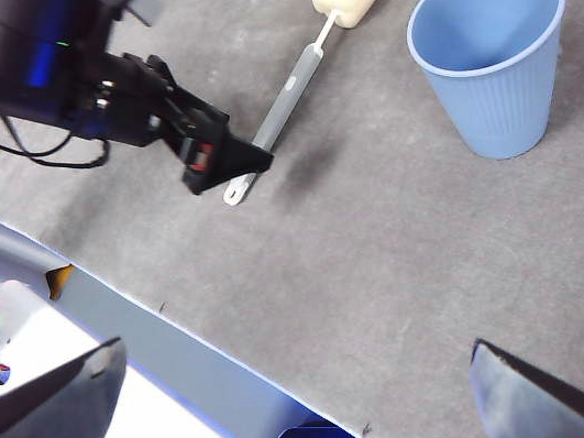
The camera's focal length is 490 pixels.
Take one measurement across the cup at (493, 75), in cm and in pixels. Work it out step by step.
Actual size ≈ 7.7 cm
Endpoints: (426, 75), (555, 75)
Size in the image = 555 − 426 = 129 px
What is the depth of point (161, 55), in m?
0.600
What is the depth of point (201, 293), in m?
0.436
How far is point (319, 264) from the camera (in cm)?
39.1
